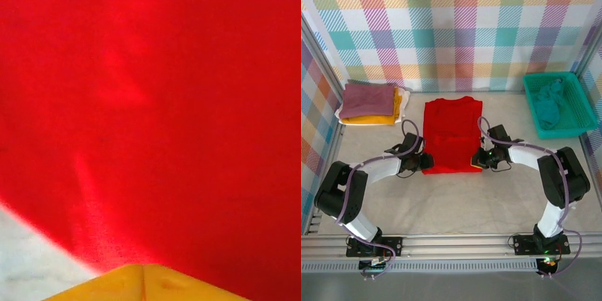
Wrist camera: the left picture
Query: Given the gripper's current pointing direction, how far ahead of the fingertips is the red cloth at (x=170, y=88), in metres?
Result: 0.059m
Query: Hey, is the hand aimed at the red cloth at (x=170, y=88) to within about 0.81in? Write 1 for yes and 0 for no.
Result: 0
